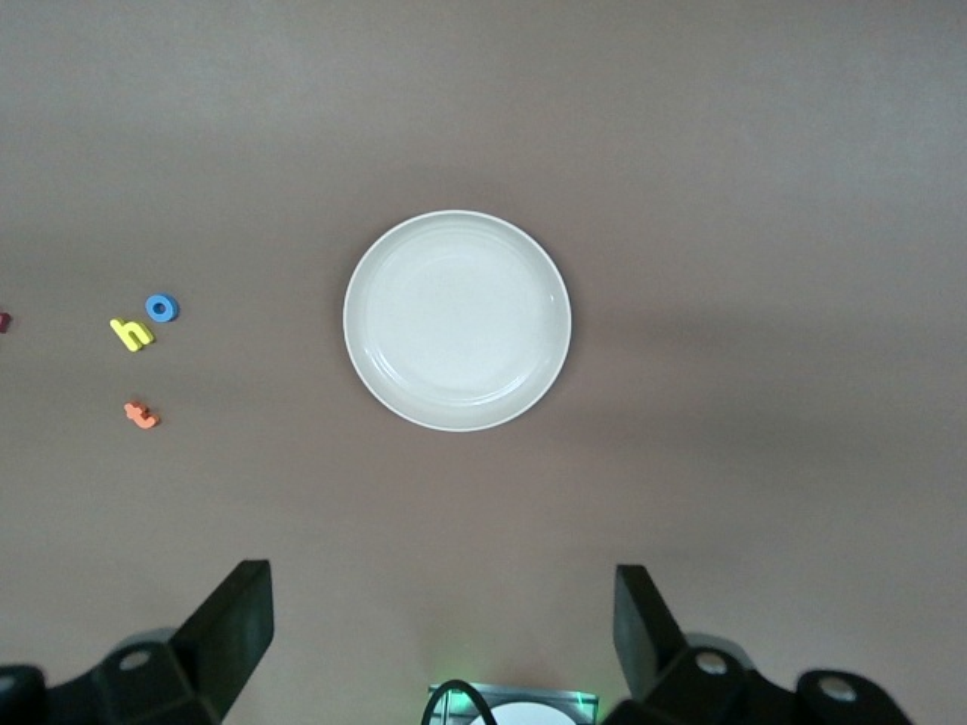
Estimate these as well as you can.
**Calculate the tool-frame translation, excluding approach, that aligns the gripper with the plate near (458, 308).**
Left: 0.5 inches; up: 2.7 inches

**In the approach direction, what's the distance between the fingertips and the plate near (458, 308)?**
14.7 inches

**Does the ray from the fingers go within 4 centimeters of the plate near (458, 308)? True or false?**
False

